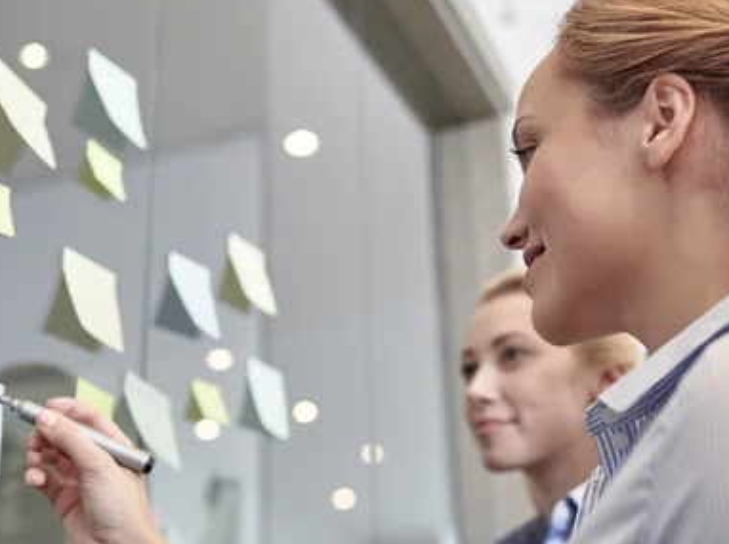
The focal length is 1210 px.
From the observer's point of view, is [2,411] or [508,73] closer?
[2,411]

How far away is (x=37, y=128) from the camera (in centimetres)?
123

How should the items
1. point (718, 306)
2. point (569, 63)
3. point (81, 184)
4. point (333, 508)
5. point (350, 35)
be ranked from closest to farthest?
point (718, 306) < point (569, 63) < point (81, 184) < point (333, 508) < point (350, 35)

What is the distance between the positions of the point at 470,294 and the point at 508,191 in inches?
9.7

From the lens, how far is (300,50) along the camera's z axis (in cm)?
187

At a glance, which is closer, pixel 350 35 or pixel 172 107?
pixel 172 107

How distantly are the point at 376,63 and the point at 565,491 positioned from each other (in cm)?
88

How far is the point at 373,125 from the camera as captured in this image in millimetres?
2156

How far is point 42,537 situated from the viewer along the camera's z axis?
1.13m

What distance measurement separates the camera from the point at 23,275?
3.83 ft

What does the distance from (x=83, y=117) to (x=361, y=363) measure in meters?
0.74

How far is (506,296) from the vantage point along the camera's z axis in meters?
1.86

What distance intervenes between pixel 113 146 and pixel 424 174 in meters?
1.13

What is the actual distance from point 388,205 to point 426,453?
445mm

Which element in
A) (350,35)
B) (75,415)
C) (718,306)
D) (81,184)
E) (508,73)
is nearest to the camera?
(718,306)

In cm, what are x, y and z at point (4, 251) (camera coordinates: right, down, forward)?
(-34, -2, 115)

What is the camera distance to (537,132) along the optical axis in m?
0.88

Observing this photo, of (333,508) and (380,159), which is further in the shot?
(380,159)

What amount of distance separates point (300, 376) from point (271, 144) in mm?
333

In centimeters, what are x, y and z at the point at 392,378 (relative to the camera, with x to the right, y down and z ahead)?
(5, 18, 201)

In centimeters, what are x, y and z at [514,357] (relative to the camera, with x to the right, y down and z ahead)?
(23, 13, 183)

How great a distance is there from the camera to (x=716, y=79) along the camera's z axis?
2.70 ft

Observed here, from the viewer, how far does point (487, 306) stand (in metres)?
1.88
